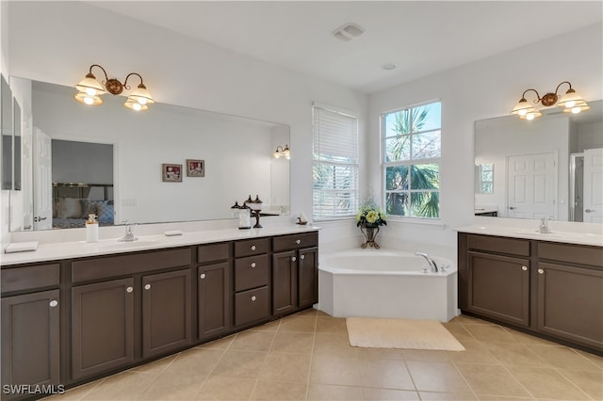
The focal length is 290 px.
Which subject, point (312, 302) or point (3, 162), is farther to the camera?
point (312, 302)

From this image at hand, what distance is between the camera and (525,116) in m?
3.07

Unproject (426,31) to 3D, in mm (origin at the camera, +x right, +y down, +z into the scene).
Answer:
(1191, -1613, 2760)

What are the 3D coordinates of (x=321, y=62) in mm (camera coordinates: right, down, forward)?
(238, -1625, 3406)

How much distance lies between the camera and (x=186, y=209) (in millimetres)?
2838

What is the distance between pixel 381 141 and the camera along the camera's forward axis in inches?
176

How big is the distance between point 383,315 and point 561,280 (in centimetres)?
157

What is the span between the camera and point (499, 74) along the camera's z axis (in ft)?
10.7

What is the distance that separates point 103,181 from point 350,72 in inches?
119

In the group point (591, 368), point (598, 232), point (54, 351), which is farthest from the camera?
point (598, 232)

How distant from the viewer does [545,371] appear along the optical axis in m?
2.13

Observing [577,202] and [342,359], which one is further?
[577,202]

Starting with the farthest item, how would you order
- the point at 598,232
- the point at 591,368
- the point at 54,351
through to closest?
the point at 598,232 → the point at 591,368 → the point at 54,351

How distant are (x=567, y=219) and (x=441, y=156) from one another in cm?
145

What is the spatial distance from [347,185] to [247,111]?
6.14 feet

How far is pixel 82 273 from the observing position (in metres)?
1.91

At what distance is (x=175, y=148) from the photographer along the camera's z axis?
9.22ft

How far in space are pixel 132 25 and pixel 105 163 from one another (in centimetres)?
124

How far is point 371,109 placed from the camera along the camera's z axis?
4.55 m

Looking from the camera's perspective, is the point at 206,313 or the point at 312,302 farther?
the point at 312,302

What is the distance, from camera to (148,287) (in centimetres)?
215

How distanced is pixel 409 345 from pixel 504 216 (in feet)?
6.19

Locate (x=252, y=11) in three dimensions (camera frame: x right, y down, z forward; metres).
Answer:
(-0.42, -1.61, 2.46)
